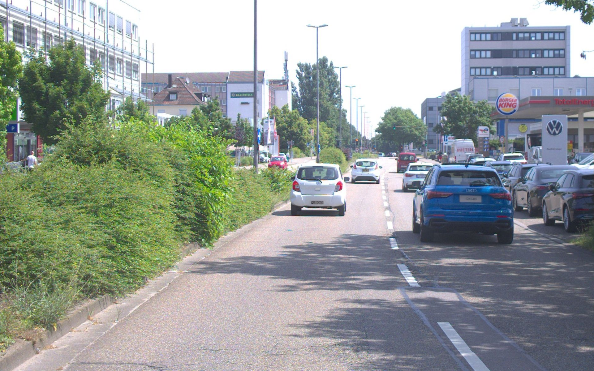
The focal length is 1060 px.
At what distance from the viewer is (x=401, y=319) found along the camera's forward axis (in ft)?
36.1

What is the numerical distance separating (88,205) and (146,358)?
3504 millimetres

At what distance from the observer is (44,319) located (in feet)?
29.5

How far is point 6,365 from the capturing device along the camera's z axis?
7613 mm

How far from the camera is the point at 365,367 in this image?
27.3 ft

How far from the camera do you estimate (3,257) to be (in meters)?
9.59

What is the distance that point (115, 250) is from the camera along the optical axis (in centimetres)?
1155

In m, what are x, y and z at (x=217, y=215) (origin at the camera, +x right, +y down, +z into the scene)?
(-1.37, 0.59, 18.75)

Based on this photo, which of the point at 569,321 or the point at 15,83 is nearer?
the point at 569,321

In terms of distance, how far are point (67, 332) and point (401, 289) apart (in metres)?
5.58

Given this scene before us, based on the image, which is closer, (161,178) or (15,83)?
(161,178)

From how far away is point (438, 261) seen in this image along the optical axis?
58.4ft

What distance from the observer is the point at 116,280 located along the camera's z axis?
1137cm

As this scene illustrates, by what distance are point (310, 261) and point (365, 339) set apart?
7812 mm

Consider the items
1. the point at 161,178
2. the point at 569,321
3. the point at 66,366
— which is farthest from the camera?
the point at 161,178

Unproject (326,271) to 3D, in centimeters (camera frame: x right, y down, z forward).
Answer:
(48, 134, 1584)

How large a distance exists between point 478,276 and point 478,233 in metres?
4.59

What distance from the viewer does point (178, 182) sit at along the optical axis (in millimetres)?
15146

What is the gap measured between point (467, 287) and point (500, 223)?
237 inches

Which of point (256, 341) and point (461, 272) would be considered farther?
point (461, 272)

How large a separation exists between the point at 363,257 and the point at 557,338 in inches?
339

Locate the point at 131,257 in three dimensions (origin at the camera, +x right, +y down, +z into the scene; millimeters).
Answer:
(-1845, 854, 11947)

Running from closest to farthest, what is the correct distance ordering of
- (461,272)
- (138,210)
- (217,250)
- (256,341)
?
1. (256,341)
2. (138,210)
3. (461,272)
4. (217,250)
